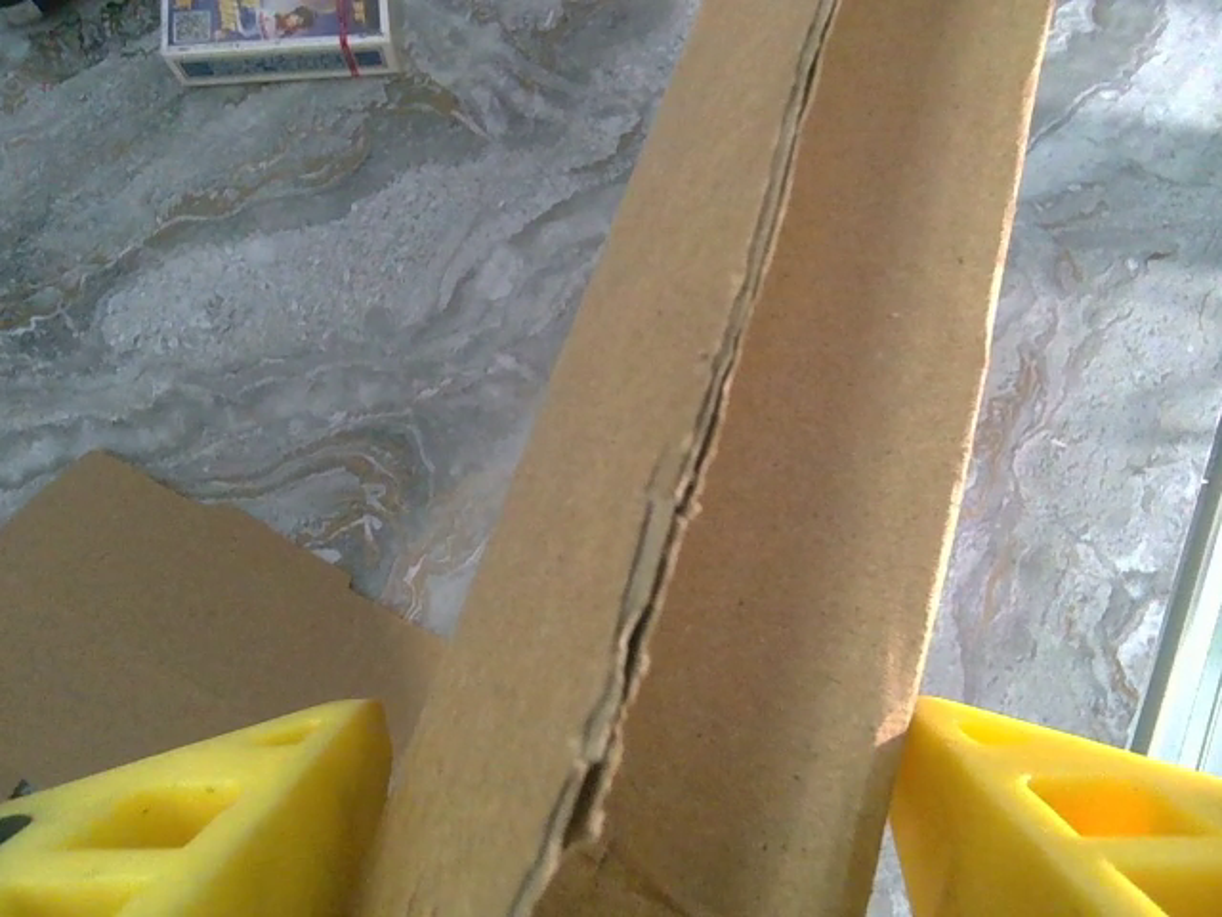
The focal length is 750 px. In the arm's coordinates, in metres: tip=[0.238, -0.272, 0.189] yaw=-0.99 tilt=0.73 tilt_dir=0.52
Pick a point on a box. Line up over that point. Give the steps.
Box: at (214, 39)
Going straight down, the gripper lands at: (630, 741)
Offset right in the picture ≈ -0.156 m
Offset up in the picture ≈ 0.246 m
Picture right, in the arm's axes = (cos(yaw), sin(yaw)) = (cos(-0.99), sin(-0.99)) = (0.549, -0.836)
Picture up, in the arm's axes = (-sin(yaw), cos(yaw)) = (0.836, 0.549)
Move = offset right × picture right + offset up × picture up = -0.156 × (0.549, -0.836) + 0.246 × (0.836, 0.549) = (0.120, 0.265) m
New position = tip + move = (0.238, -0.272) + (0.120, 0.265) = (0.358, -0.007) m
Distance to move = √(0.120² + 0.265²) = 0.291 m
Lined up before moving (within 0.02 m)? 0.291 ≥ 0.02, so no
